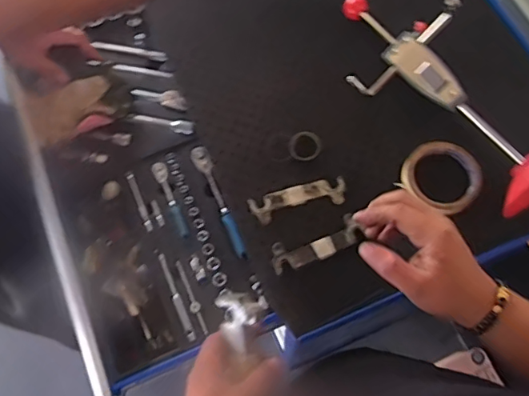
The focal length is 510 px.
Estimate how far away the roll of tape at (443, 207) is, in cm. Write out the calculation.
Edges: (409, 155), (477, 196)
Real span ≈ 10.0 cm
Span in pixels = √((477 - 409)² + (196 - 155)²) = 79 px
Depth = focal length · real span / span in pixels = 510 · 10.0 / 79 = 64.6 cm
